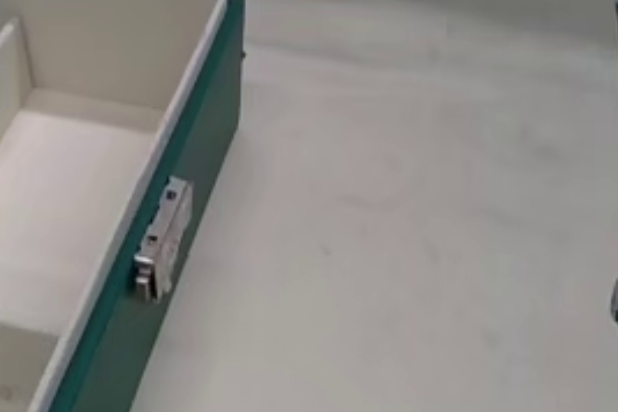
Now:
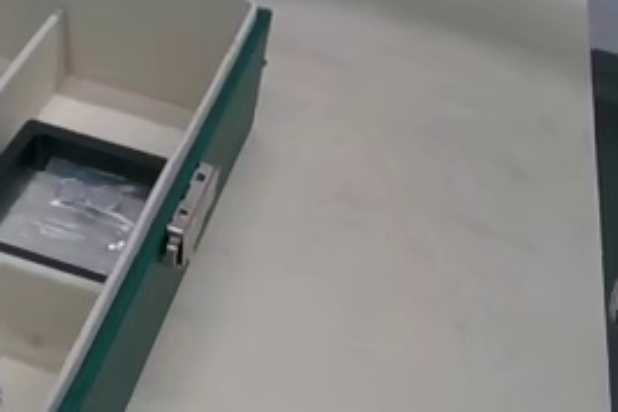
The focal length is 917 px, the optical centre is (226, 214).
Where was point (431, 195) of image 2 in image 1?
[445, 187]
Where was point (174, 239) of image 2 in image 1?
[144, 270]
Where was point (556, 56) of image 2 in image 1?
[579, 27]
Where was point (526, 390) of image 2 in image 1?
[567, 404]
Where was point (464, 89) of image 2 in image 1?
[474, 63]
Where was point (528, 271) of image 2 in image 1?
[560, 265]
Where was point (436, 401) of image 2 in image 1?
out of view
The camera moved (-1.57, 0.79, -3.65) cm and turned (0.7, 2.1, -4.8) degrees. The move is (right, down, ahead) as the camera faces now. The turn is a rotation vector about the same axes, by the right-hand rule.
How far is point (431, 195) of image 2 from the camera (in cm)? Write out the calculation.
Match in image 1: (445, 187)
Lens distortion: small
Corrected for the turn = (445, 187) rotated by (-0.7, -2.1, 4.8) degrees = (411, 215)
Shift in x = 411 − 431 = -20 px
Pixels from centre = 411 − 226 = 185 px
Depth = (focal length × move right − pixels from centre × move ahead) / shift = (917 × (-1.57) − 185 × (-3.65)) / (-20) = (-1439.69 − (-675.25)) / (-20) = -764.44 / (-20) = 38.2 cm
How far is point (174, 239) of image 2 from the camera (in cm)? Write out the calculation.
Match in image 1: (144, 270)
Lens distortion: small
Corrected for the turn = (144, 270) rotated by (-0.7, -2.1, 4.8) degrees = (105, 273)
Shift in x = 105 − 174 = -69 px
Pixels from centre = 105 − 226 = -121 px
Depth = (focal length × move right − pixels from centre × move ahead) / shift = (917 × (-1.57) − (-121) × (-3.65)) / (-69) = (-1439.69 − 441.65) / (-69) = -1881.34 / (-69) = 27.3 cm
